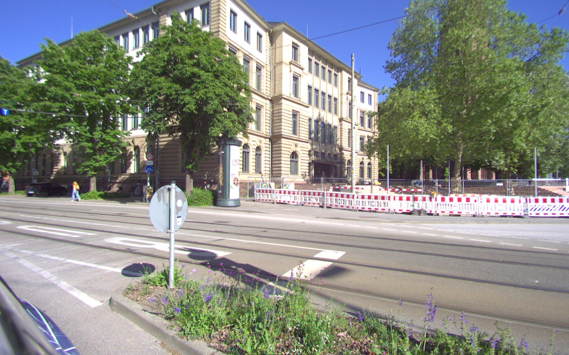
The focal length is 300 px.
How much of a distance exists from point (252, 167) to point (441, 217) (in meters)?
20.5

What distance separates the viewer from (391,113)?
31.5 meters

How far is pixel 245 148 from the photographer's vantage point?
31906 millimetres

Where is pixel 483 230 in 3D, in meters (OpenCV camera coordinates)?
(7.32, 1.87, 10.64)

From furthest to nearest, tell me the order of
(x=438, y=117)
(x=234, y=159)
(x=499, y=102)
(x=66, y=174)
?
(x=66, y=174), (x=438, y=117), (x=499, y=102), (x=234, y=159)

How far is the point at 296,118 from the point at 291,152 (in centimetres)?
457

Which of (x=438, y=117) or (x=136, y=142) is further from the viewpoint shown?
(x=136, y=142)

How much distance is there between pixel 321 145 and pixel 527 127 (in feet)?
73.8

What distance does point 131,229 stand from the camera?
9.70m

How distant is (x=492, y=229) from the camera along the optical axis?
35.3 ft

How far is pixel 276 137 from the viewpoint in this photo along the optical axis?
111 feet

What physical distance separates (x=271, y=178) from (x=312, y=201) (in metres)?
10.8

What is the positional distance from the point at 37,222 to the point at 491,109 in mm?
29831

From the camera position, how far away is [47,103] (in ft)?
76.8

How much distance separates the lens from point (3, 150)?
32234mm

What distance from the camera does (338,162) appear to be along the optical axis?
4535 centimetres

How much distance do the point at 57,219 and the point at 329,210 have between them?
46.0 feet

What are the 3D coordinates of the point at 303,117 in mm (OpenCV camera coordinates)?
(2994, -7226, 37377)

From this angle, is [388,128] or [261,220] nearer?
[261,220]

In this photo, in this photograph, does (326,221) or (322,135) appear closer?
(326,221)

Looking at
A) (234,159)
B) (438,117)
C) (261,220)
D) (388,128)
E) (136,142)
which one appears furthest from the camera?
(136,142)

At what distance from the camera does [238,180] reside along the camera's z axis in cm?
1981

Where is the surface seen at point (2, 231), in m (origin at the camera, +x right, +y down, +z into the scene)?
(-8.77, 1.68, 9.33)
